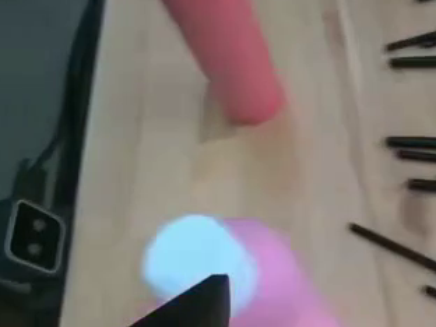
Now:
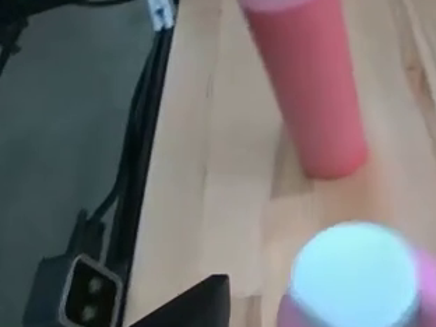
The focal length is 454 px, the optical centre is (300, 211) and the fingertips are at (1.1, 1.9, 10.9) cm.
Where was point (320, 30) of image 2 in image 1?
out of view
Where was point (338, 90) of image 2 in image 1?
[245, 44]
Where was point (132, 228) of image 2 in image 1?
[74, 173]
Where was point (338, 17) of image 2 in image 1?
out of view
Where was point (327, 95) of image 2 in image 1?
[234, 50]
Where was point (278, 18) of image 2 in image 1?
out of view
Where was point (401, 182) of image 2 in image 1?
[312, 125]
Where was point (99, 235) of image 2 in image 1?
[42, 180]
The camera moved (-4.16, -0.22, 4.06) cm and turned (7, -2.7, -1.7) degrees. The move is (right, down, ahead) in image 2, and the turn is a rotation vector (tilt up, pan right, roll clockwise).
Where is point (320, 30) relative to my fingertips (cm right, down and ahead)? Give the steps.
Match in image 1: out of view, so can't triangulate
Depth by eye ≈ 22.2 cm
Right of the camera = (x - centre x) · depth / focal length = (320 - 300) · 22.2 / 454 = 1.0 cm
Down from the camera = (y - centre y) · depth / focal length = (30 - 211) · 22.2 / 454 = -8.9 cm
Offset = (right, down, depth) - fingertips = (1.0, -8.9, 22.2) - (1.1, 1.9, 10.9) = (-0.1, -10.8, 11.3) cm
Would the fingertips close on that exact spot? no
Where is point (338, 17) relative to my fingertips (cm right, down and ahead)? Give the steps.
Match in image 1: out of view, so can't triangulate
Depth by eye ≈ 22.9 cm
Right of the camera = (x - centre x) · depth / focal length = (338 - 300) · 22.9 / 454 = 1.9 cm
Down from the camera = (y - centre y) · depth / focal length = (17 - 211) · 22.9 / 454 = -9.8 cm
Offset = (right, down, depth) - fingertips = (1.9, -9.8, 22.9) - (1.1, 1.9, 10.9) = (0.8, -11.7, 12.0) cm
Would the fingertips close on that exact spot? no
